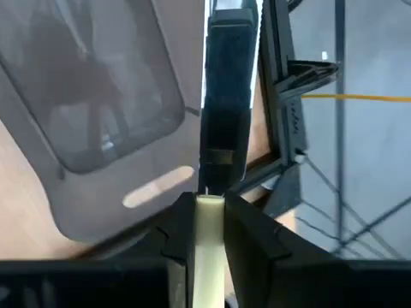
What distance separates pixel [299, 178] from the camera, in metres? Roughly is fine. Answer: 0.33 m.
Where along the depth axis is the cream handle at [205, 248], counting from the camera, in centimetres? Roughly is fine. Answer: 9 cm.
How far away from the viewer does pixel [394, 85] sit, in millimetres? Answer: 1864 mm.
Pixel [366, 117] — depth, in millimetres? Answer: 1845 mm.
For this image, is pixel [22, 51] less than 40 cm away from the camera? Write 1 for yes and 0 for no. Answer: 1
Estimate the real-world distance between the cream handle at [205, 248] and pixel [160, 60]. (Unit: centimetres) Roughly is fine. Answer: 18 cm.
